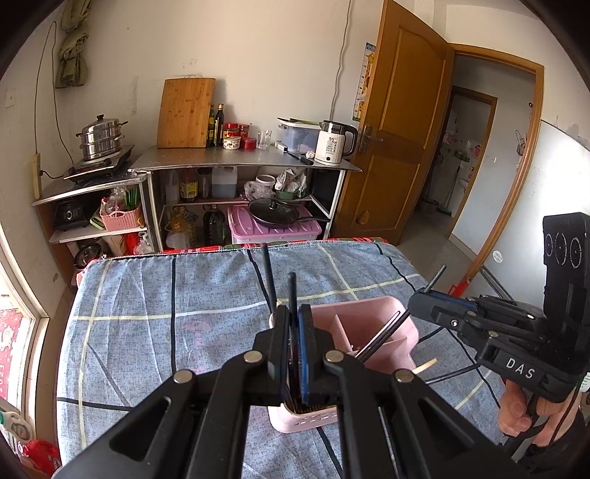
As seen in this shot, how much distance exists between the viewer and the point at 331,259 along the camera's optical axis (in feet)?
1.651

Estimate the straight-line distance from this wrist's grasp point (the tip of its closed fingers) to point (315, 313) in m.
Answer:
0.094

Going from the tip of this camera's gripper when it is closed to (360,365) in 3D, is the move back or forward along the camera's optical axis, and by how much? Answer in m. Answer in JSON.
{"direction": "back", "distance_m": 0.057}

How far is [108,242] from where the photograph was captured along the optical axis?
1083 millimetres

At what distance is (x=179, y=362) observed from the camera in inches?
10.27

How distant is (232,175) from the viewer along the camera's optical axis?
1.281 metres

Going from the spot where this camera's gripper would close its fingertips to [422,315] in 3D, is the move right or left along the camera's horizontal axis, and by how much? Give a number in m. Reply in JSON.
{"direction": "right", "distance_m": 0.093}

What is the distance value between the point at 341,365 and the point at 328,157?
118.4 cm

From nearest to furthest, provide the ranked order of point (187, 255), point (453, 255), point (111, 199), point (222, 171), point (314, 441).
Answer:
point (314, 441) < point (187, 255) < point (111, 199) < point (222, 171) < point (453, 255)

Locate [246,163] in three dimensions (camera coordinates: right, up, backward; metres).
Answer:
(-0.213, 0.422, -0.986)

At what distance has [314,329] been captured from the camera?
9.8 cm

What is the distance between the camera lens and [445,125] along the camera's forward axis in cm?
227.7

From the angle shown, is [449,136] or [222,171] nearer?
[222,171]

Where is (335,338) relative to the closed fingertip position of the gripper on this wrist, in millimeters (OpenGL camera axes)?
(46, -55, -96)

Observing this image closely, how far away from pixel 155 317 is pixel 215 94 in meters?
1.310

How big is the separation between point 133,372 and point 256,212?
1102 mm

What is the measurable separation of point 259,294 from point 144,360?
0.226 m

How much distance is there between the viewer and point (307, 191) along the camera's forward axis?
1.564 meters

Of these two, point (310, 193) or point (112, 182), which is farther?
point (310, 193)

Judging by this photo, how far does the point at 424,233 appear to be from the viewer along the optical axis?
243.6cm

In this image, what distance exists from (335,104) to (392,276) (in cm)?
138.8

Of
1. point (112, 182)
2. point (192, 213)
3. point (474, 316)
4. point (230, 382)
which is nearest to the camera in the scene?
point (230, 382)

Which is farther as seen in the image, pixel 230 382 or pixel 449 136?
pixel 449 136

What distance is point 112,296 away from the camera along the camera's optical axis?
31.1cm

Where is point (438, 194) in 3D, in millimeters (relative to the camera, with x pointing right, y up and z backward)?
(2442, 980, -3117)

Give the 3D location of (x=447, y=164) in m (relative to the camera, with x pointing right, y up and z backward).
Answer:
(2.500, 1.435, -2.822)

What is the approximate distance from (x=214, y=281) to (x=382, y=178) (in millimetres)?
1422
